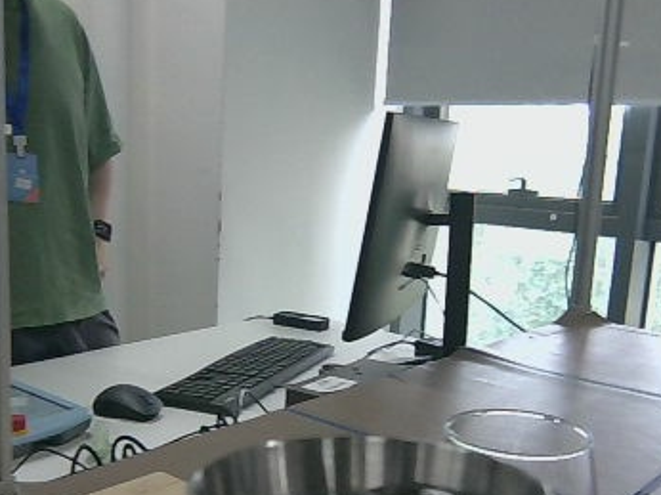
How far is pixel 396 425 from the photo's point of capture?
92.0cm

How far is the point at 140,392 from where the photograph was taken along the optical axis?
1.16 m

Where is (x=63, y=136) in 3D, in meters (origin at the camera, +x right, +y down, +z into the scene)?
(-0.448, -0.186, 1.497)

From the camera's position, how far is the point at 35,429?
1.04 m

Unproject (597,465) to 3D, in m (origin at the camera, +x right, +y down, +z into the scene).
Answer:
(0.251, 0.205, 0.834)

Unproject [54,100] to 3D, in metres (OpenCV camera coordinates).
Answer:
(-0.455, -0.242, 1.474)

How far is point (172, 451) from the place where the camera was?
0.80 m

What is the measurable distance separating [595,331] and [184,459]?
80.2cm

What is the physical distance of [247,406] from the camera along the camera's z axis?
1.23m

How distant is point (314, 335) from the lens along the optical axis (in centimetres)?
166.7

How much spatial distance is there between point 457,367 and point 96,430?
0.46 meters

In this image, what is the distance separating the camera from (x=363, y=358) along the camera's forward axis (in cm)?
144.6

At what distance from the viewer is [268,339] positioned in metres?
1.56

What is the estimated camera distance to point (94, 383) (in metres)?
1.27
